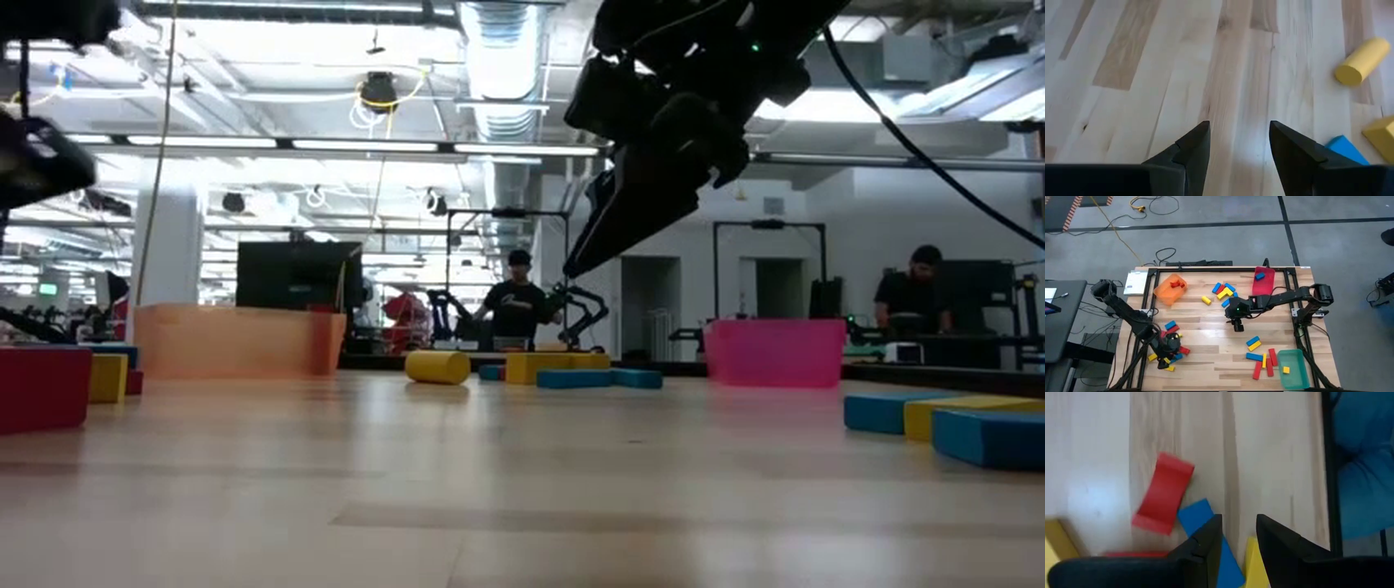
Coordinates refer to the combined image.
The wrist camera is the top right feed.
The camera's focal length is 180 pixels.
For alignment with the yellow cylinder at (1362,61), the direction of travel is right.
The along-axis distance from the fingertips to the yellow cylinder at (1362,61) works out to 10.5 cm.
